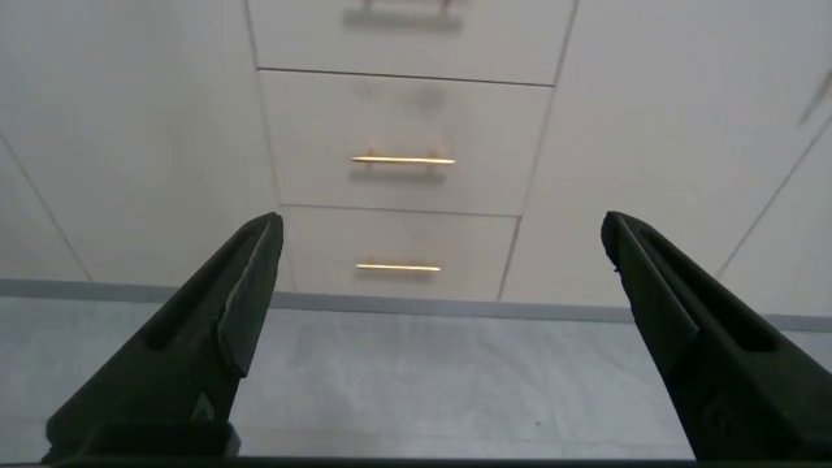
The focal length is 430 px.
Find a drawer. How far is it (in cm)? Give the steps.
Location: (342, 116)
Opposite edges: (270, 137), (535, 150)
Span in pixels = sqrt((535 - 270)^2 + (150 - 137)^2) = 265 px
True span: about 37.9 cm
Depth = focal length * true span / span in pixels = 430 * 37.9 / 265 = 61.5 cm
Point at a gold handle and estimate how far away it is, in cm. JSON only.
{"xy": [371, 157], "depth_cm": 61.3}
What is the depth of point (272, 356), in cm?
82.0
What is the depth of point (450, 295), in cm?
80.1
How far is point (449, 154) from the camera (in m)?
0.618
